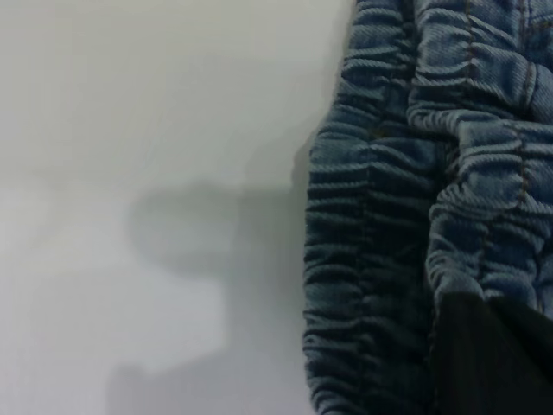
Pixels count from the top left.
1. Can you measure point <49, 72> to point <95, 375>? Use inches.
4 inches.
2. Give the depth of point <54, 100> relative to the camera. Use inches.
7 inches.
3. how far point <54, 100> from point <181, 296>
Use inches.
3 inches.
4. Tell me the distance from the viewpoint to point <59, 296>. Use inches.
7 inches.
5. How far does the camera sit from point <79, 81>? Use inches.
7 inches.
